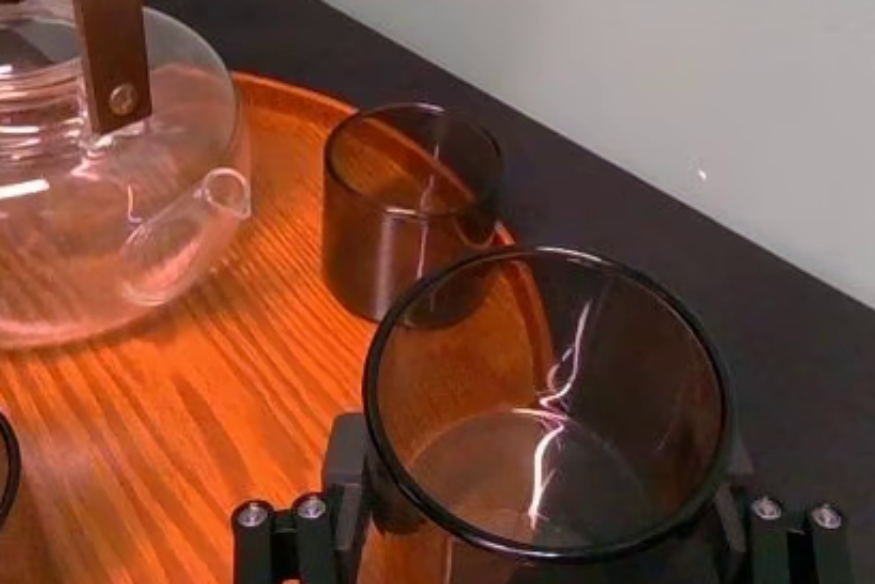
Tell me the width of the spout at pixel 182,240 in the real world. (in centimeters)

2.4 cm

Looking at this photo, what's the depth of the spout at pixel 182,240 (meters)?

0.264 m

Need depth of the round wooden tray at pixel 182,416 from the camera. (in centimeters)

27.5 cm

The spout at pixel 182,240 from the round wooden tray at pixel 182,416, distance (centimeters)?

5.9 cm

